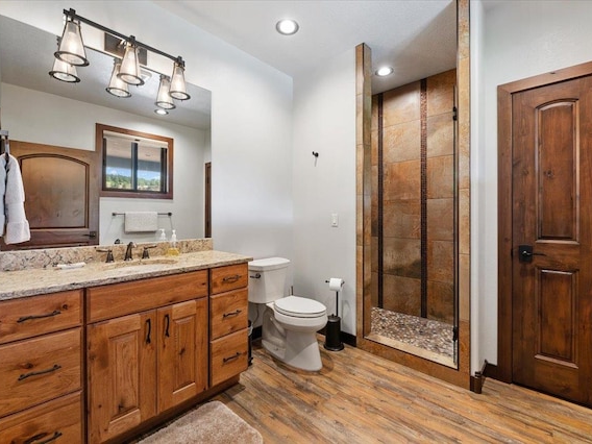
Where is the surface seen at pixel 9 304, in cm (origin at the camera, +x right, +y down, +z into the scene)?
(-113, 33, 117)

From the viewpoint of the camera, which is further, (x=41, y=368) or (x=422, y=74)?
(x=422, y=74)

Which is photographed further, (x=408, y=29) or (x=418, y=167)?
(x=418, y=167)

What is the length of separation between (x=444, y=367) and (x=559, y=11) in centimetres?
250

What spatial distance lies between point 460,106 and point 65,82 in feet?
8.36

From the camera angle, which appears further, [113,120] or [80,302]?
[113,120]

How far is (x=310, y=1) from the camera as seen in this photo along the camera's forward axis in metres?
2.01

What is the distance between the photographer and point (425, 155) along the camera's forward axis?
3129 millimetres

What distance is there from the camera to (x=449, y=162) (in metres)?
2.97

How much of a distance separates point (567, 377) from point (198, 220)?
9.22ft

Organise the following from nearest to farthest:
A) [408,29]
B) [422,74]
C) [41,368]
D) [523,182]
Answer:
[41,368]
[523,182]
[408,29]
[422,74]

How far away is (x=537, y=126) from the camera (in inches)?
74.8

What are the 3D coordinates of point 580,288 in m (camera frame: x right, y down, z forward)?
(1.79, 0.42, 1.76)

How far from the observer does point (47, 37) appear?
1698 mm

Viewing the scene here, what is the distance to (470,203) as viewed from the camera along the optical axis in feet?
6.35

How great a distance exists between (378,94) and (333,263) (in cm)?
222

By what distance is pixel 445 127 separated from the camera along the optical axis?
2.99 metres

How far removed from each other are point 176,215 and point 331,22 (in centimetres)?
194

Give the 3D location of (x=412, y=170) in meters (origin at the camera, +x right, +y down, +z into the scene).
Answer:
(1.33, -0.59, 3.24)

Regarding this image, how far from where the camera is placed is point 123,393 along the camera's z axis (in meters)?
1.47

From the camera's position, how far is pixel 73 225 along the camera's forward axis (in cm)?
182

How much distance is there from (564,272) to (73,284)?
2787 mm

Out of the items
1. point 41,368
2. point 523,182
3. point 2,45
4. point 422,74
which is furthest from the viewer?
point 422,74
